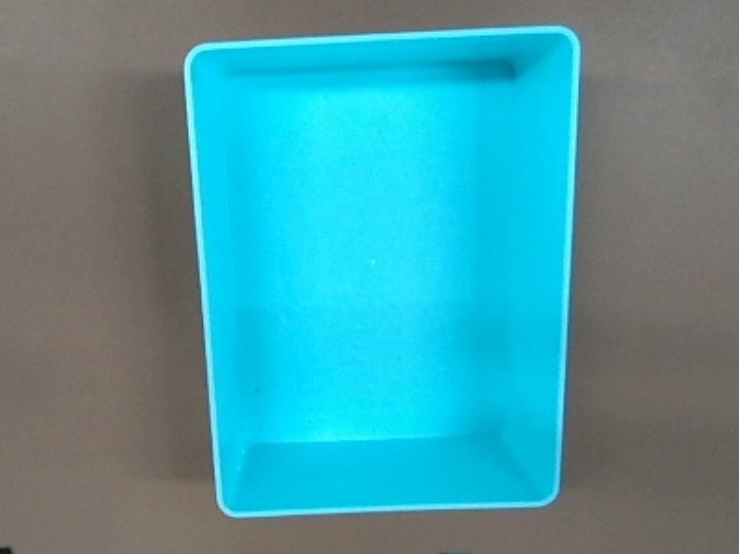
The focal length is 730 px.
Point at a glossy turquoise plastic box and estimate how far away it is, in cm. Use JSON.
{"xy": [385, 178], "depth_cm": 55.5}
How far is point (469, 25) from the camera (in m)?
0.531
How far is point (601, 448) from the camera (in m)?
0.606
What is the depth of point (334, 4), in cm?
52.9
